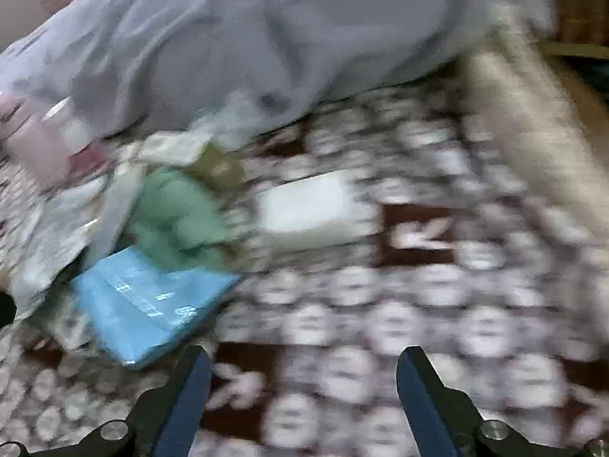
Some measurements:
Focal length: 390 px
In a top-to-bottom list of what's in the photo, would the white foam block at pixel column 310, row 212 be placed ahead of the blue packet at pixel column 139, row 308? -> yes
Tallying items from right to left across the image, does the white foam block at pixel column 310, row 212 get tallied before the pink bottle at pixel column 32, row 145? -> yes
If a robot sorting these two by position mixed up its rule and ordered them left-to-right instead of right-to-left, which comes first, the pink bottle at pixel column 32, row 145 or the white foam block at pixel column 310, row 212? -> the pink bottle
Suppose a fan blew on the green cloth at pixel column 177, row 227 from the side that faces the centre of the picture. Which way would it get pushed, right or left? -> left
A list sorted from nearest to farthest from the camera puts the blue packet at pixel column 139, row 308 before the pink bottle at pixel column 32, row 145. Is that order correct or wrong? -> correct
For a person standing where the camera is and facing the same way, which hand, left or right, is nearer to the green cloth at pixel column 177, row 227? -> left
